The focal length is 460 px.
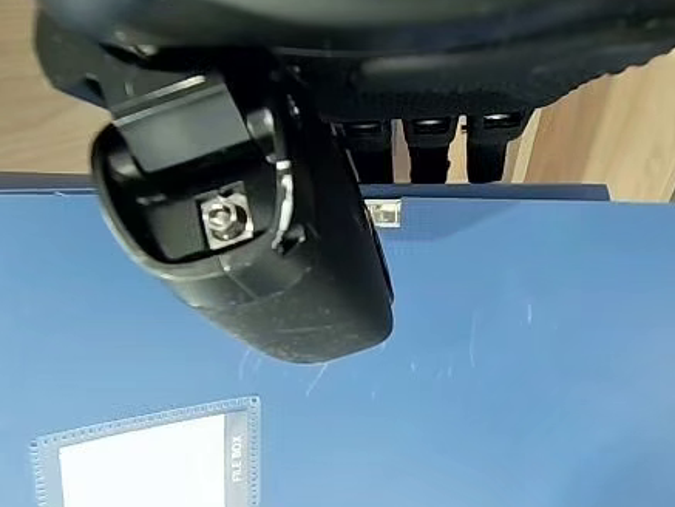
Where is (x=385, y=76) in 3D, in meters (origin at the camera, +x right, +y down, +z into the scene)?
(0.006, -0.023, 0.060)

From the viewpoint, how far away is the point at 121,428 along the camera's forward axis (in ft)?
0.537

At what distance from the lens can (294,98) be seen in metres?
0.062

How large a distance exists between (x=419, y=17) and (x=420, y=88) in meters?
0.019

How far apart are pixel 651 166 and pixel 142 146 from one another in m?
0.681

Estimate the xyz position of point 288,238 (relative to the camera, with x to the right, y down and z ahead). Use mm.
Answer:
(-6, -2, 62)

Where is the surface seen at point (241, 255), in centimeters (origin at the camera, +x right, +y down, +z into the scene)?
(-1.2, 0.0, 6.2)

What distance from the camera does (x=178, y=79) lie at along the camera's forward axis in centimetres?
5.5

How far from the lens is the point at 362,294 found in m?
0.083

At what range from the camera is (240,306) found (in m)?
0.069

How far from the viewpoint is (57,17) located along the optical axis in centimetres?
5.2

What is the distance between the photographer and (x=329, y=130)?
0.076m

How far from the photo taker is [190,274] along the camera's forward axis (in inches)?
2.47

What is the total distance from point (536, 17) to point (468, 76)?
0.045ft

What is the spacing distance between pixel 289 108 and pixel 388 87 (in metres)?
0.014

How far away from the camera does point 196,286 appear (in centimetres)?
6.4

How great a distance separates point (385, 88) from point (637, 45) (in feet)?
0.103
